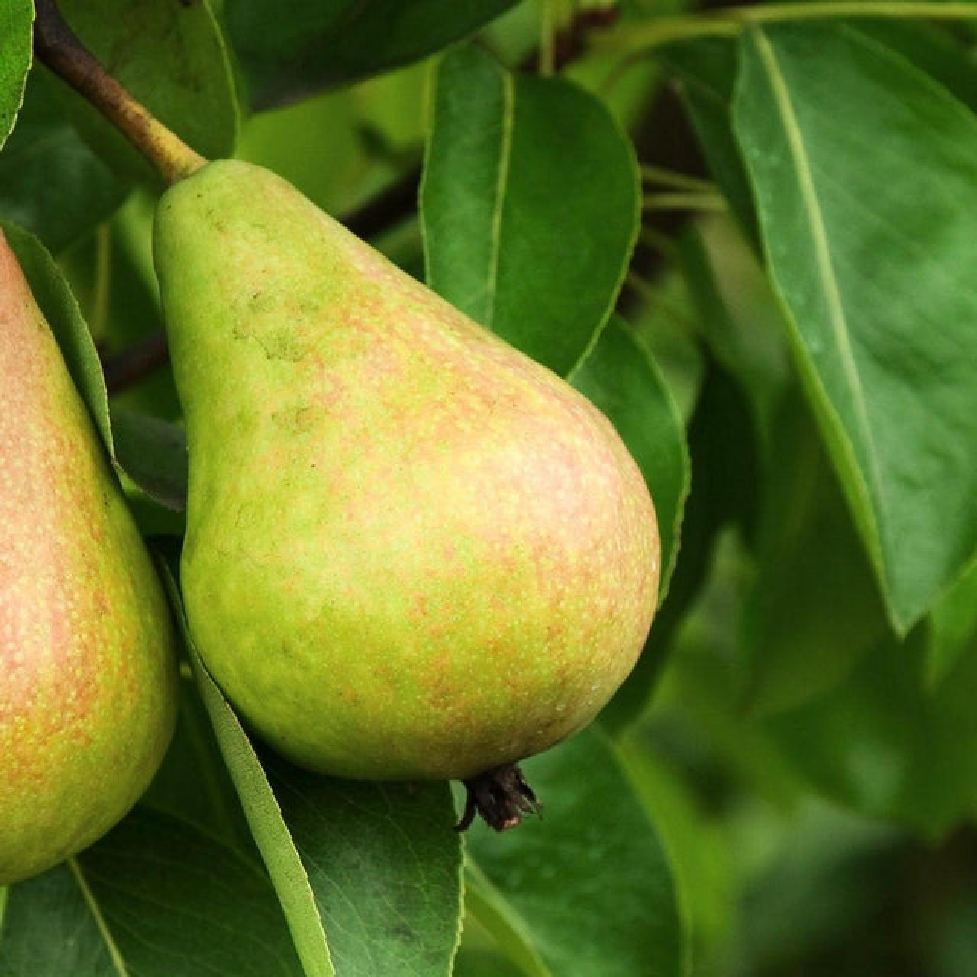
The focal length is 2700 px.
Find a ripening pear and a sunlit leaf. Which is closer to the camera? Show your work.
Ripening pear: at (388, 499), depth ~ 34.0 cm
Sunlit leaf: at (525, 206), depth ~ 42.8 cm
Comparison: 34.0 < 42.8
Closer to the camera: ripening pear
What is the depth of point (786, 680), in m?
0.53
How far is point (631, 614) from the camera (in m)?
0.35
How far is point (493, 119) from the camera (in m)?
0.45
